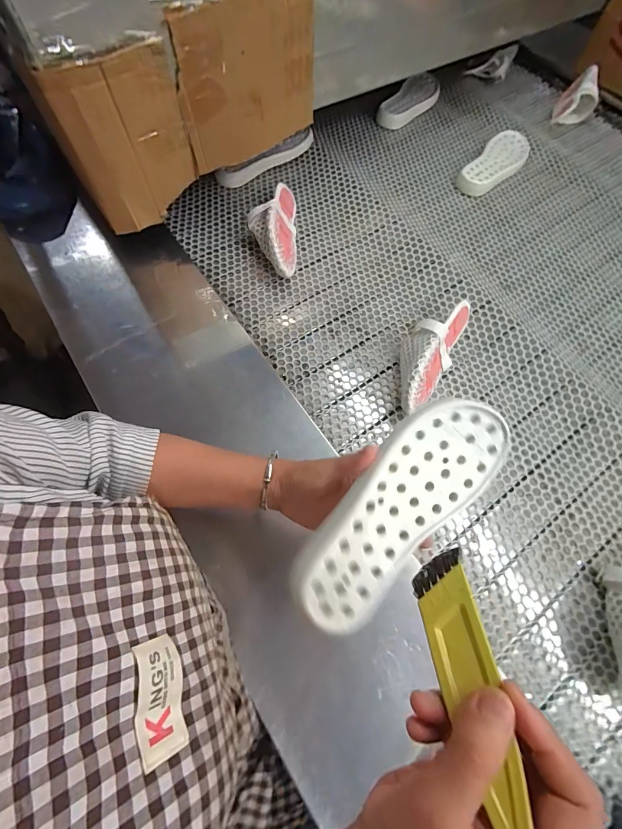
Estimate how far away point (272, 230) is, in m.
0.630
